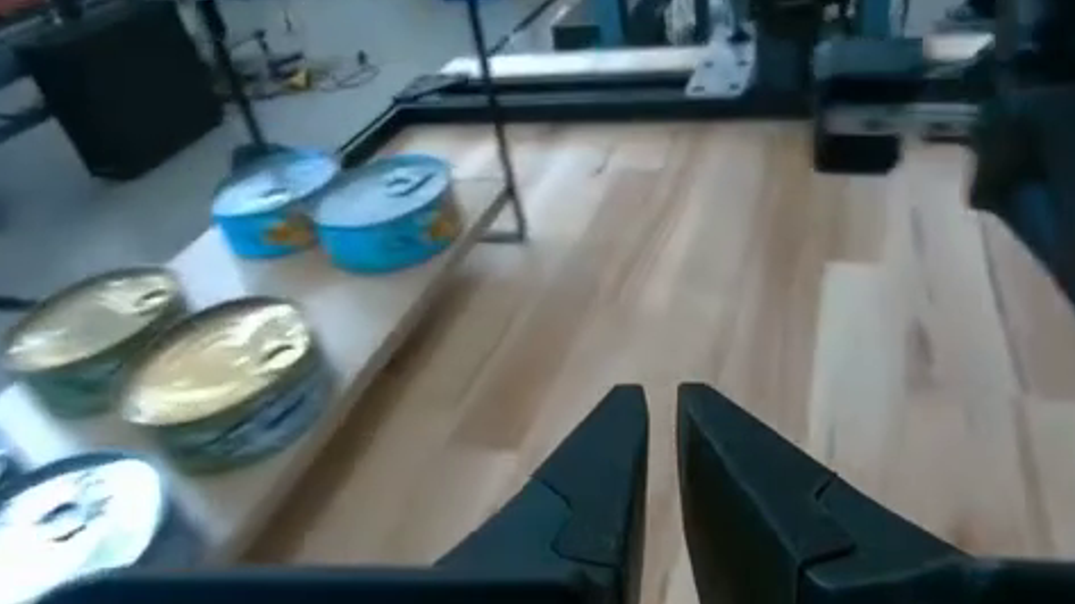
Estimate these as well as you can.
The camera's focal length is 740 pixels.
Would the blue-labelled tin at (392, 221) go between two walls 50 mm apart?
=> No.
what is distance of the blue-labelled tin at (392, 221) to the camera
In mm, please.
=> 409 mm.
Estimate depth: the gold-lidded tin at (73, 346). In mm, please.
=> 352 mm.
